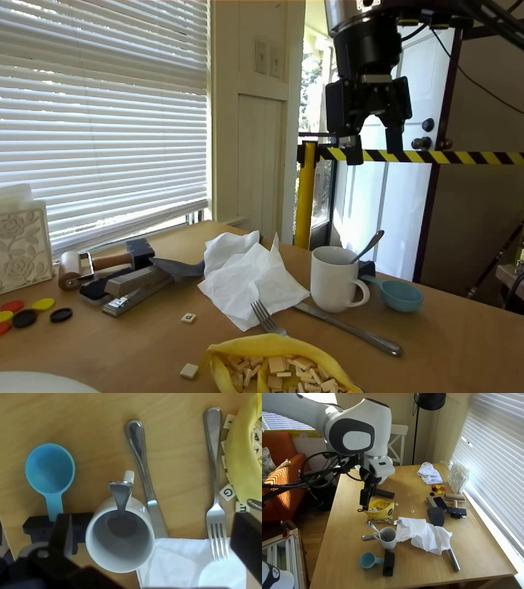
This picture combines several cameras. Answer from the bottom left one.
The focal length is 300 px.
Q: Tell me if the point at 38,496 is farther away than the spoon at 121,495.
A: Yes.
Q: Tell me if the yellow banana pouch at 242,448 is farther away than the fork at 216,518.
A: No.
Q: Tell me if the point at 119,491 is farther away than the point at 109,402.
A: No.
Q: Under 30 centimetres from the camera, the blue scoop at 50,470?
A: No.
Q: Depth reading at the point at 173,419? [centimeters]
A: 42.4 centimetres.
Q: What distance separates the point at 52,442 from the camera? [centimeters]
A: 43.4 centimetres.
